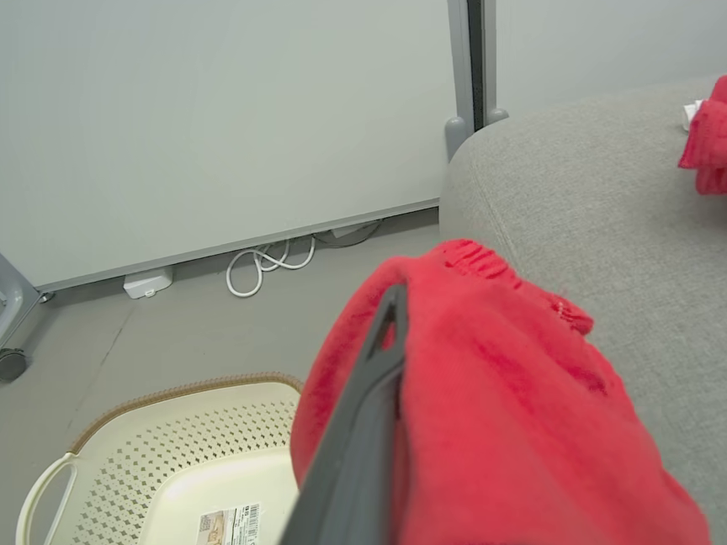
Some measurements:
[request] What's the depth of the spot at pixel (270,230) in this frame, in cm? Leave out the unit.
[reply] 89.2
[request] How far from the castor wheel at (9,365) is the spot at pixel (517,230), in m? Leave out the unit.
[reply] 0.999
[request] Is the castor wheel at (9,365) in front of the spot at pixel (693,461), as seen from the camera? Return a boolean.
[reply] False
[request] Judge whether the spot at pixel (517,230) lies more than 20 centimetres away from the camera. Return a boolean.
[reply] True
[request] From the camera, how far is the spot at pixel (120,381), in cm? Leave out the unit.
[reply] 79.1
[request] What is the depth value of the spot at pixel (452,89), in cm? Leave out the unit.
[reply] 71.5
